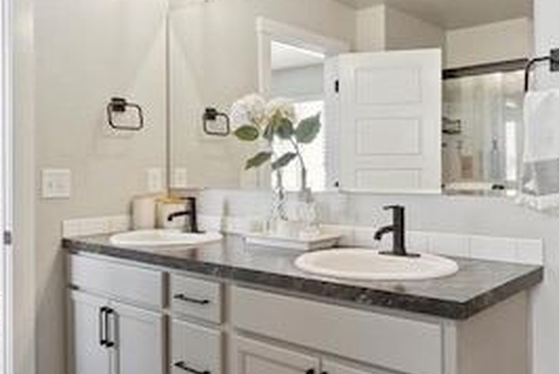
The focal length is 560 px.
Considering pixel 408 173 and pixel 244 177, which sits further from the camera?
pixel 244 177

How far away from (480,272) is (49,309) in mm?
1790

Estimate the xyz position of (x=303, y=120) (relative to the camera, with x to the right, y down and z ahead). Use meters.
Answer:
(0.10, -0.27, 2.26)

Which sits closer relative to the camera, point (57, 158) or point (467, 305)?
point (467, 305)

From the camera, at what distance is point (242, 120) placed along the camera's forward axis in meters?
2.43

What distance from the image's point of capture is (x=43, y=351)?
2.41m

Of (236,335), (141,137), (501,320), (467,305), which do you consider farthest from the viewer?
(141,137)

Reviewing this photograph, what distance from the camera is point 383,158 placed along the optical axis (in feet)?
6.57

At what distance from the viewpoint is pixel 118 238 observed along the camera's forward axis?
2372 mm

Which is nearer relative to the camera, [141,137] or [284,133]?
[284,133]

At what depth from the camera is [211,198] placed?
2.66 meters

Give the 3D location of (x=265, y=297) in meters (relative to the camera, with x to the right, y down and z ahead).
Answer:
(-0.04, 0.31, 1.60)

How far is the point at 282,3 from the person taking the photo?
2318 millimetres

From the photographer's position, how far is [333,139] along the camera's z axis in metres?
2.17

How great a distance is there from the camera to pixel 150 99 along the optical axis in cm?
277

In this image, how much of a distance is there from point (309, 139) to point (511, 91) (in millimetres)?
800

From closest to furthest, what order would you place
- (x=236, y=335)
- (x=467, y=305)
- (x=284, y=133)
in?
(x=467, y=305) < (x=236, y=335) < (x=284, y=133)

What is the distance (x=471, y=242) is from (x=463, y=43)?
0.66 meters

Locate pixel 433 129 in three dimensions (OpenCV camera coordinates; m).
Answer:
(0.53, -0.20, 1.90)

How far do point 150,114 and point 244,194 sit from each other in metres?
0.68

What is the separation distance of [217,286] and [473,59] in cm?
109

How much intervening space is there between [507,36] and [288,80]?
899 millimetres

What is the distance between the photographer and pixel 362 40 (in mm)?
2087
